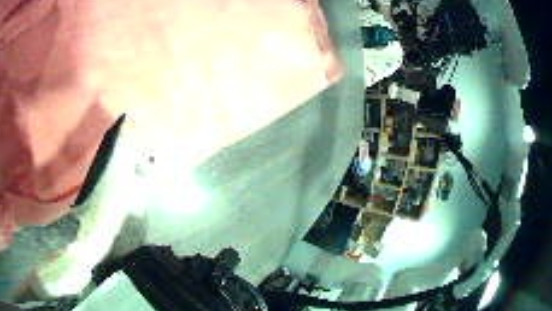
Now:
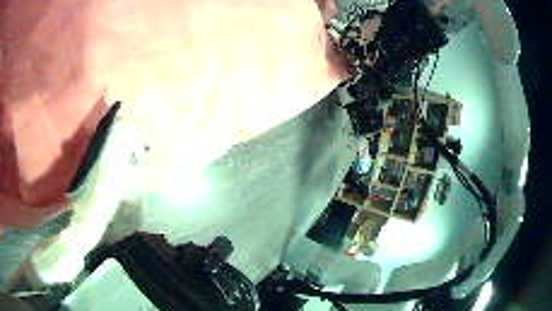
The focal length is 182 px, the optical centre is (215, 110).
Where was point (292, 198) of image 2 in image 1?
[290, 202]
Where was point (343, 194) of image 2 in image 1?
[345, 196]
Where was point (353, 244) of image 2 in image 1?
[357, 246]
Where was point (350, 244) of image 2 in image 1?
[354, 247]
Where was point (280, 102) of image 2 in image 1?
[272, 110]
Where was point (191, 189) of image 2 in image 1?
[191, 194]
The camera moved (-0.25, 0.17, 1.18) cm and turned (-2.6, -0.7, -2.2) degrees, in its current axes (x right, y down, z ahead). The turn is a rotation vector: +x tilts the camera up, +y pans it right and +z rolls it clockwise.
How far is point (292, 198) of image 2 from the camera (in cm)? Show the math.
In image 1: (290, 202)
Lens distortion: too large to triangulate
Estimated depth ≈ 25.0 cm
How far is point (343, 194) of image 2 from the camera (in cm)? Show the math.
In image 1: (345, 196)
Lens distortion: too large to triangulate
Estimated depth ≈ 200.3 cm
